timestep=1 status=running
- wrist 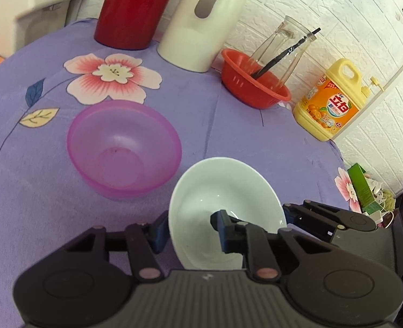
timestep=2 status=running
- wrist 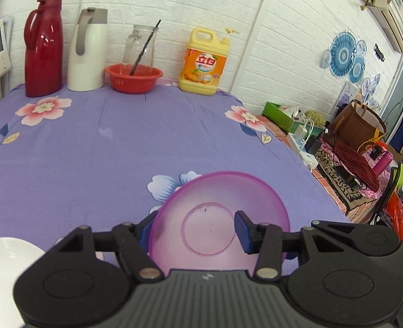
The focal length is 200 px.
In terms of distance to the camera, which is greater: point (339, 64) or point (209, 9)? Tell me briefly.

point (339, 64)

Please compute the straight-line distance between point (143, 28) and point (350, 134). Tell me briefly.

I get 105.2 cm.

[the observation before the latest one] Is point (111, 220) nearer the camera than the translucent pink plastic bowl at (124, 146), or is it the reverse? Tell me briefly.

Pretty sure it's point (111, 220).

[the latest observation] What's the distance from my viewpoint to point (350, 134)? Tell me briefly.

About 83.9 cm.

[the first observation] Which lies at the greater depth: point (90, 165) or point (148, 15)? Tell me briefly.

It would be point (148, 15).

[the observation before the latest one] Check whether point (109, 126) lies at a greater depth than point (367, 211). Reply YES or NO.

NO

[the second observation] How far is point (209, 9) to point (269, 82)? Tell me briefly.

About 46.3 cm apart.

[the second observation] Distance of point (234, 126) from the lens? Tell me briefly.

I'd estimate 53.5 cm.

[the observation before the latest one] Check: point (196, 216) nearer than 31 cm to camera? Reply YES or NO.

YES

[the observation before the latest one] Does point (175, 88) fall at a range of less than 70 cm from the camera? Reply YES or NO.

YES

